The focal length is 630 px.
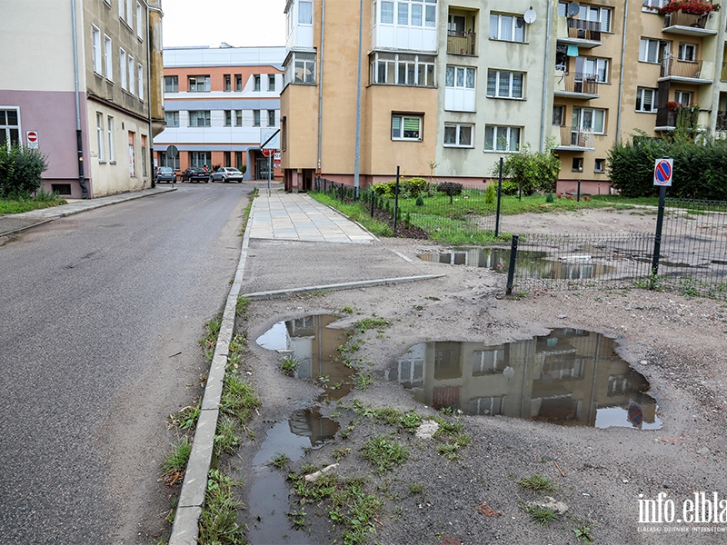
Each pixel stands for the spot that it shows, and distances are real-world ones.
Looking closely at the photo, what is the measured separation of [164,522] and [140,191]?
1358 inches

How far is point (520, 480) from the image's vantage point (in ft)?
12.4

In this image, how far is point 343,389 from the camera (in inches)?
209

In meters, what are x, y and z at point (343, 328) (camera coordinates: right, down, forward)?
(-0.23, 0.64, 7.18)

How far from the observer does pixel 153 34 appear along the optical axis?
39790mm

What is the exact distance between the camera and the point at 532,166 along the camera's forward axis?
28.4 meters

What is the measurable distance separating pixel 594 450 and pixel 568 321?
349cm

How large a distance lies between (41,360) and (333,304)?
140 inches

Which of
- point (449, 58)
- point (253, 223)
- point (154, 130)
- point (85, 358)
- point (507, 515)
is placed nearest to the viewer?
point (507, 515)

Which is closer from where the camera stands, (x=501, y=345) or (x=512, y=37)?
(x=501, y=345)

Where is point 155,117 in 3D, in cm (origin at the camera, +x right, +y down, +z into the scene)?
(-1339, -999, 4076)

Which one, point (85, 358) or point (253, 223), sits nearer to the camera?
point (85, 358)

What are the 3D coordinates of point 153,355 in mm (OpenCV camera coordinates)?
(-2006, 793, 6030)

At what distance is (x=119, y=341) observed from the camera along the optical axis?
6435 mm

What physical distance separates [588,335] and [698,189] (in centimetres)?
2381

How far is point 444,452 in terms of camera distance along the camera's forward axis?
4129 mm

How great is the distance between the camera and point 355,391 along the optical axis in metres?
5.25

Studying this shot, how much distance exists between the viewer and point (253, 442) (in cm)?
428

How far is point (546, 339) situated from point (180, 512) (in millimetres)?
4658

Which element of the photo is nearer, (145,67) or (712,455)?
(712,455)

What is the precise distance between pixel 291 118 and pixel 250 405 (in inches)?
1178

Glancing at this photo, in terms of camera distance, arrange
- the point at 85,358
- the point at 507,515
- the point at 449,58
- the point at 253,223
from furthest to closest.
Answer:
the point at 449,58, the point at 253,223, the point at 85,358, the point at 507,515

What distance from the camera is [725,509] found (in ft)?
11.7
